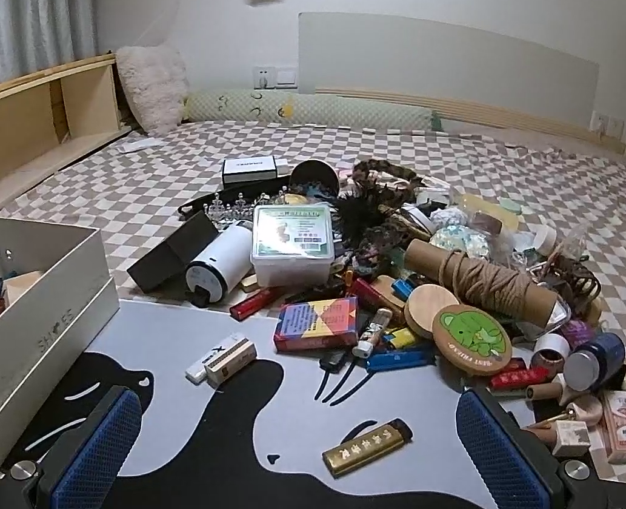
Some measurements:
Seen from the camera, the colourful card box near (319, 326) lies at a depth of 38.9 cm.
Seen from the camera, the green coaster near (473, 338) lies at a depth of 36.5 cm.
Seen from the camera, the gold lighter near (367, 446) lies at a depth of 28.4 cm.
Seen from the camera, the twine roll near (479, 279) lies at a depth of 40.7 cm.
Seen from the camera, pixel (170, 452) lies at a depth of 27.9 cm.
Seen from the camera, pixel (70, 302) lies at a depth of 35.8 cm.
